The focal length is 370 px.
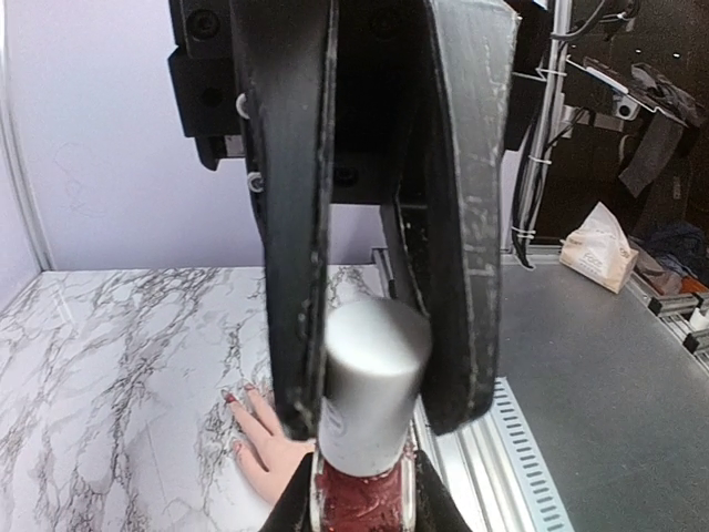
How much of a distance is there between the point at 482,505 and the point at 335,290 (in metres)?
0.377

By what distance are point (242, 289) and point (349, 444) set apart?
54.7cm

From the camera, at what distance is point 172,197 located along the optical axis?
2.001ft

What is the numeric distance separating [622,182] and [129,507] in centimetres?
149.7

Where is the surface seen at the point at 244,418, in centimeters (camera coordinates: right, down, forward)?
(-11.5, 14.3, 33.9)

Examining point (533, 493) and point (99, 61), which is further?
point (99, 61)

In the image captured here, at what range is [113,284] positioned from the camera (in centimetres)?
56.5

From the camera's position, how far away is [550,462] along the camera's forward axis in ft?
1.058

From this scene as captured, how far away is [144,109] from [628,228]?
150.3 centimetres

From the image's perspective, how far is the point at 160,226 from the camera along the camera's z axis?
63.4cm

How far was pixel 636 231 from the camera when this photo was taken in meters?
1.152

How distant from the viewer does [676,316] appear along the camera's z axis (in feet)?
1.741

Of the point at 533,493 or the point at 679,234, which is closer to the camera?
the point at 533,493

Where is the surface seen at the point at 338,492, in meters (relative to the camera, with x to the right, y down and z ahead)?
(-0.004, 0.041, 0.062)

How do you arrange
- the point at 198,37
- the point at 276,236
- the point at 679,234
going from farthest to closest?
1. the point at 679,234
2. the point at 198,37
3. the point at 276,236

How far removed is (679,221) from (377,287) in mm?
1403

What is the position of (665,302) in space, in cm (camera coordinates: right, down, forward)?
(56.8, 5.4, 54.0)

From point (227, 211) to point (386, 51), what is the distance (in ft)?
2.031

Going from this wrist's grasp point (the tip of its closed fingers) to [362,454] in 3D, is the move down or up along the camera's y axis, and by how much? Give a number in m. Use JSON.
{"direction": "up", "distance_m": 0.023}

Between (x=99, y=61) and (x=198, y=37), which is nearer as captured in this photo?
(x=198, y=37)

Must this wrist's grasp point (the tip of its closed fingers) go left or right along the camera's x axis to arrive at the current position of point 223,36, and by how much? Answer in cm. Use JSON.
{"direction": "left", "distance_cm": 3.2}

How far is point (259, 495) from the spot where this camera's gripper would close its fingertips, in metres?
0.263

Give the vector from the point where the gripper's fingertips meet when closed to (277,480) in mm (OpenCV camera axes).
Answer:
(-72, 123, 187)

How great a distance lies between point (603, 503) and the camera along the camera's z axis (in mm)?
272

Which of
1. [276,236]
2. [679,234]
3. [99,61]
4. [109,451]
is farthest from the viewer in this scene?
[679,234]

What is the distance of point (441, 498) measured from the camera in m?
0.064

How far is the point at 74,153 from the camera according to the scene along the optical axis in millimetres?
538
